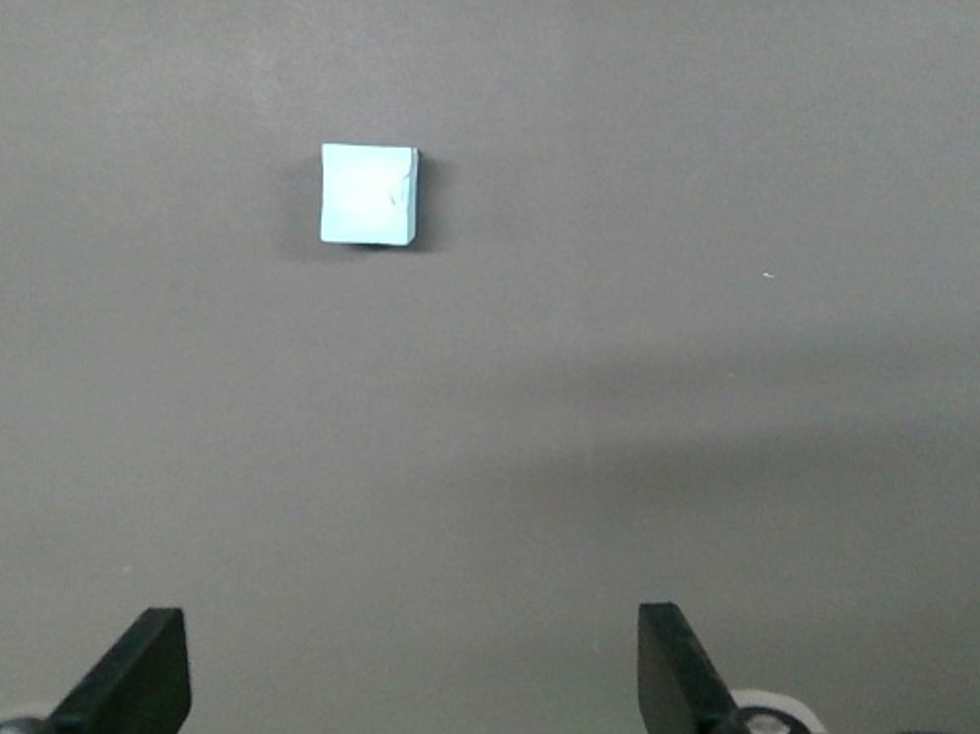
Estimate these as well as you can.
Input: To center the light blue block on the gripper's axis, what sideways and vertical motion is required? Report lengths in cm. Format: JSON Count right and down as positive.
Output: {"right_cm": -5.5, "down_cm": -15.3}
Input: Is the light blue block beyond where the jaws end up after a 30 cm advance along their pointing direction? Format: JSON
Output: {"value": true}
